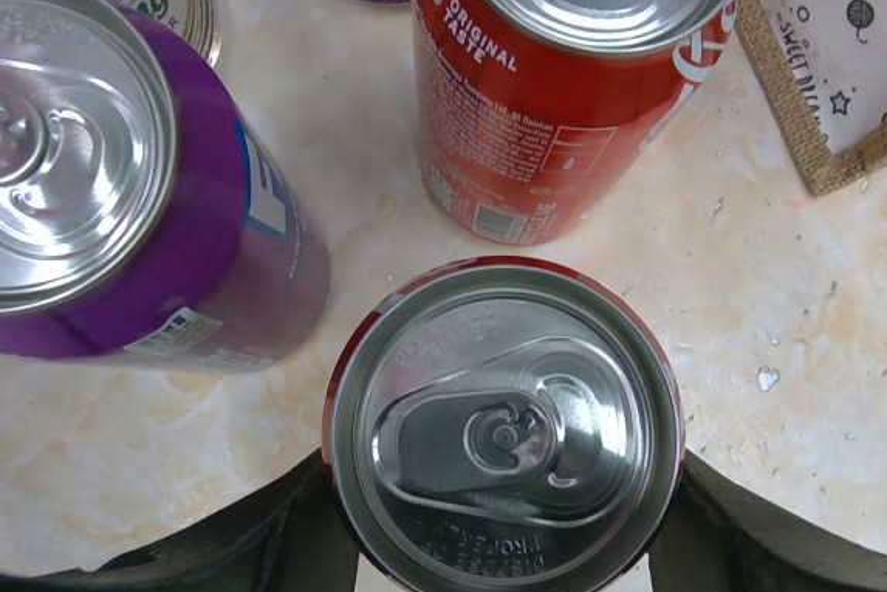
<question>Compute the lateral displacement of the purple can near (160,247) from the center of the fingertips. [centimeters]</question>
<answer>About 5.5 cm left, I think.</answer>
